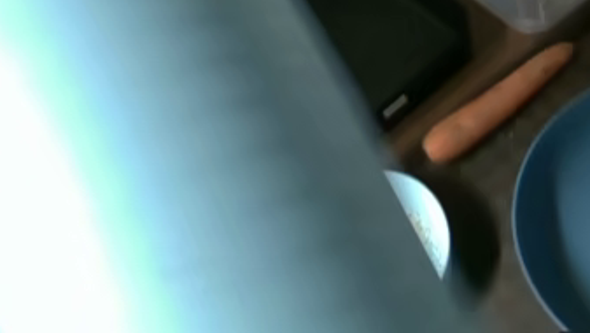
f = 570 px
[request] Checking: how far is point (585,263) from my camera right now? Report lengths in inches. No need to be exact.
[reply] I'd say 14 in.
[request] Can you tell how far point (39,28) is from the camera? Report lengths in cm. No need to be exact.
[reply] Around 7 cm.
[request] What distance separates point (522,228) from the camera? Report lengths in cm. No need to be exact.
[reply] I'd estimate 35 cm.
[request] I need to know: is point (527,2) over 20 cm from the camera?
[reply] Yes.
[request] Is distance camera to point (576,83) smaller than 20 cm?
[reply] No.
